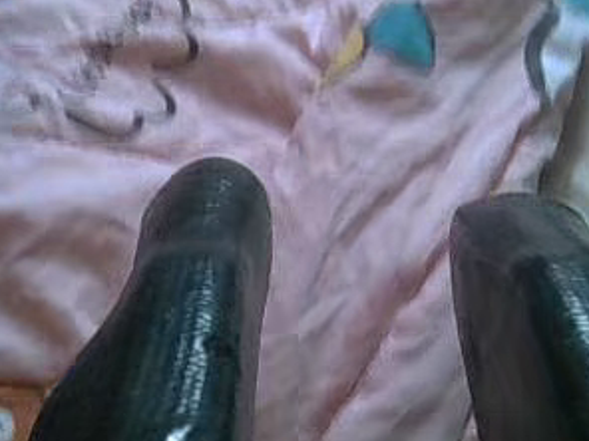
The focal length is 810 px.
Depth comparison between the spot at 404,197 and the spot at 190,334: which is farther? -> spot at 404,197
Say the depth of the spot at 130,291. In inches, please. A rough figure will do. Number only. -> 3
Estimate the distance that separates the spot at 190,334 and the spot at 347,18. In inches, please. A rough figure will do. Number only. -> 15
